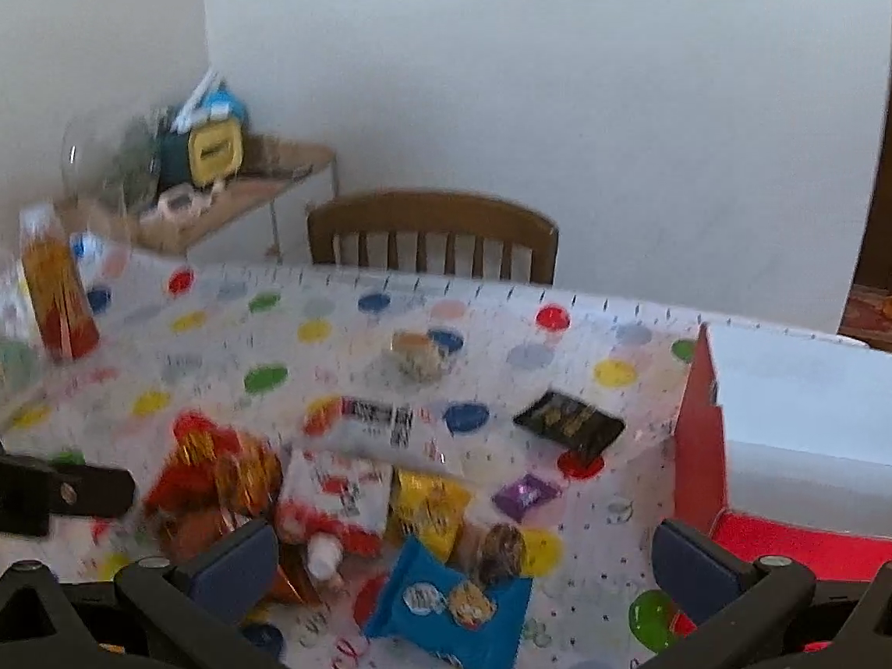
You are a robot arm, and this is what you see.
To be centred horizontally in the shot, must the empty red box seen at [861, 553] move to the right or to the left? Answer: left
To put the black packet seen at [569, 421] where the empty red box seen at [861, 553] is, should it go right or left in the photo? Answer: right
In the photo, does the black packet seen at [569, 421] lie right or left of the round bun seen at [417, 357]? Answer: right
